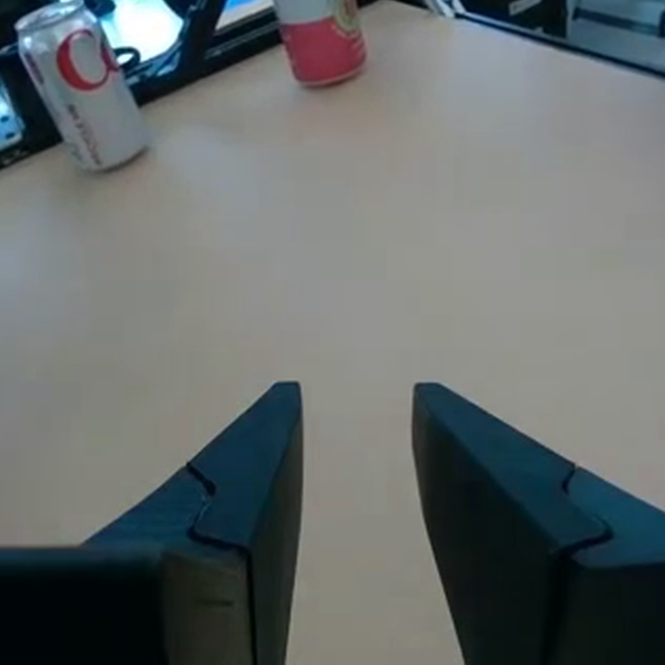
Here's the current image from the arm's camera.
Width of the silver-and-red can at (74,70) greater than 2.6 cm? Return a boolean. True
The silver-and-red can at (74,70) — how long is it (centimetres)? 12.8
